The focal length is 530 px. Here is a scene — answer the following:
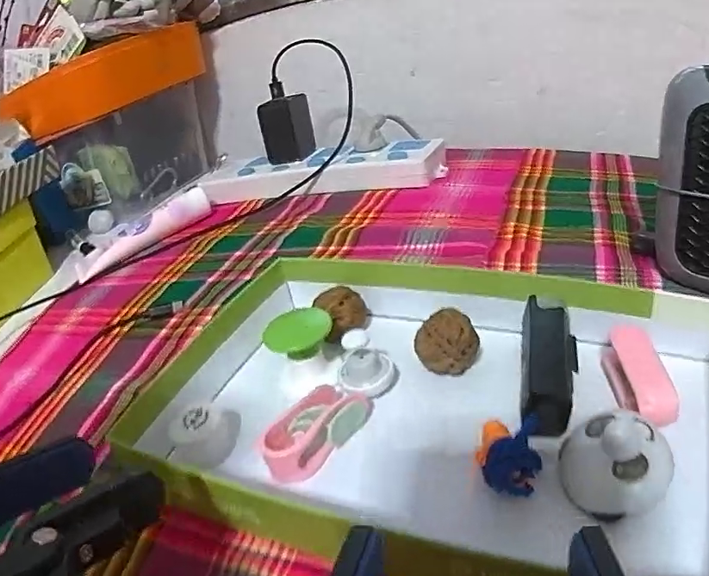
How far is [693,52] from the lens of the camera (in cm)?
44.3

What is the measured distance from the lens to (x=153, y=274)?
431 millimetres

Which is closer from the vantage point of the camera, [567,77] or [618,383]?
[618,383]

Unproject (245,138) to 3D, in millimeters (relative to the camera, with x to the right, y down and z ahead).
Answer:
(-156, -212, 714)

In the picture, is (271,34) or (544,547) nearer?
(544,547)

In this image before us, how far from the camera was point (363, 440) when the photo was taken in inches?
8.50

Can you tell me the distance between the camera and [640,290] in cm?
21.1

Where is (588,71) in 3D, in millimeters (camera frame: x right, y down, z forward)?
(236, -250, 507)

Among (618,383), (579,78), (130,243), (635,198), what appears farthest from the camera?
(579,78)

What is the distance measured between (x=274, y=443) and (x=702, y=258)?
0.234 m

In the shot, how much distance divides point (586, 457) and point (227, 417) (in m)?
0.164

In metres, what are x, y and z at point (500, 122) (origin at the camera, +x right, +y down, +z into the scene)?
(0.156, -0.195, 0.575)

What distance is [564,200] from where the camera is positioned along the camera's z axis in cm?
39.8

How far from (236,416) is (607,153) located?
444 millimetres

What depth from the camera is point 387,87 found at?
0.609 meters

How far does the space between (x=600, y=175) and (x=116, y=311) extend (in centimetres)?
42.5

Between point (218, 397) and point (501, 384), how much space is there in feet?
0.463

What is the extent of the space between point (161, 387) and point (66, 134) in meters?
0.480

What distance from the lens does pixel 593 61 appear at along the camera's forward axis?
19.69 inches

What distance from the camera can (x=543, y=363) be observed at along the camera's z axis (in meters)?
0.196

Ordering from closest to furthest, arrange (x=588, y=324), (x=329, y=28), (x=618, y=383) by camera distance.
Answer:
(x=618, y=383)
(x=588, y=324)
(x=329, y=28)

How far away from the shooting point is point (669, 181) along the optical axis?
241 mm

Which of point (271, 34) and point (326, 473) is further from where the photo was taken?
point (271, 34)
